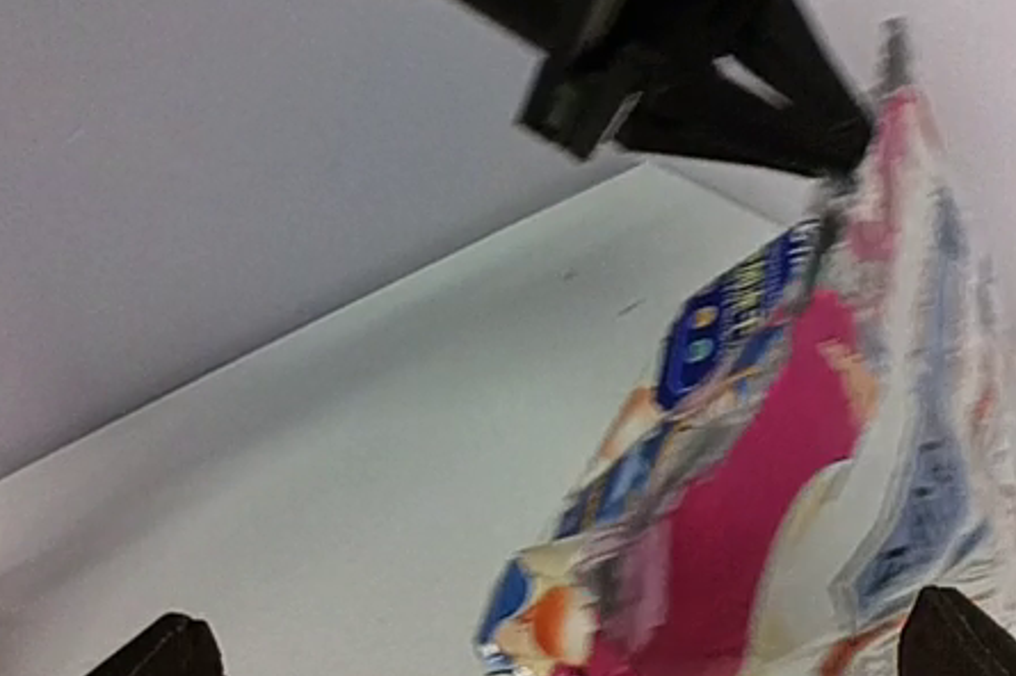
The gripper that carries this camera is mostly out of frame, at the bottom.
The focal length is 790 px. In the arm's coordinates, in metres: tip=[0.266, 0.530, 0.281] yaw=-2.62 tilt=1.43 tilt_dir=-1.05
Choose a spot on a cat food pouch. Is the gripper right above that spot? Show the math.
Cat food pouch: pixel (816, 455)
Going straight down, the gripper lands: below the picture
Offset right in the picture: about 0.060 m
Offset up in the picture: about 0.061 m
Picture right, in the arm's axes = (cos(yaw), sin(yaw)) = (cos(-2.62), sin(-2.62)) = (-0.867, -0.498)
Picture up, in the arm's axes = (-sin(yaw), cos(yaw)) = (0.498, -0.867)
Move = offset right * picture right + offset up * picture up = 0.060 * (-0.867, -0.498) + 0.061 * (0.498, -0.867) = (-0.022, -0.083) m
Target = tip + move = (0.266, 0.530) + (-0.022, -0.083) = (0.244, 0.447) m
Distance to move = sqrt((-0.022)^2 + (-0.083)^2) = 0.086 m
Lined up (within 0.02 m)? 0.086 >= 0.02, so no
